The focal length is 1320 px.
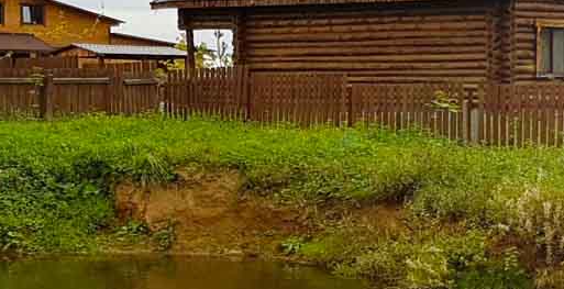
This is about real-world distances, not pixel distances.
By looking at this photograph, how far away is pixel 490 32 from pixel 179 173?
954 cm

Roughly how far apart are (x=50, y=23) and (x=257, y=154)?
156 ft

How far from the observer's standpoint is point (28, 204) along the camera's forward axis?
69.5 feet

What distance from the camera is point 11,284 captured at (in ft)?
58.0

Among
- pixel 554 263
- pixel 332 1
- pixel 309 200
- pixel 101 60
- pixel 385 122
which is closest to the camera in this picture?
pixel 554 263

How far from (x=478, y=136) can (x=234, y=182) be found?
485 centimetres

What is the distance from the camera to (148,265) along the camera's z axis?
1941 centimetres

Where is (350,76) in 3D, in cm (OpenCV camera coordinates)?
(156, -156, 3036)

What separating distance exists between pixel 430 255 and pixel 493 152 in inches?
178

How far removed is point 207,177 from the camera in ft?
68.5

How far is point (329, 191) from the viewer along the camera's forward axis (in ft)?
64.0

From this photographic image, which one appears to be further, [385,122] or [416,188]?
[385,122]

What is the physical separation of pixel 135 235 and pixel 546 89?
7.28 metres

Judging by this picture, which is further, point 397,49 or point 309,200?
point 397,49

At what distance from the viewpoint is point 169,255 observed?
799 inches

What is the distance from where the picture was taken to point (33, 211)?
69.2 feet

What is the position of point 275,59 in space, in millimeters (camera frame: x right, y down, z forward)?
(-155, -2015, 31580)

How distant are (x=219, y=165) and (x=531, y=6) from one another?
35.1ft

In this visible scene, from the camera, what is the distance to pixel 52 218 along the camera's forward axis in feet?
68.9

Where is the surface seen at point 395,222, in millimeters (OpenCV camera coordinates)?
(1569, 1081, 18307)

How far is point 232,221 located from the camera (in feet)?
67.4

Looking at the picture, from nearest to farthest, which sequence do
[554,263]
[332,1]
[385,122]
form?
1. [554,263]
2. [385,122]
3. [332,1]

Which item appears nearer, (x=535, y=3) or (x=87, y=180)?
(x=87, y=180)
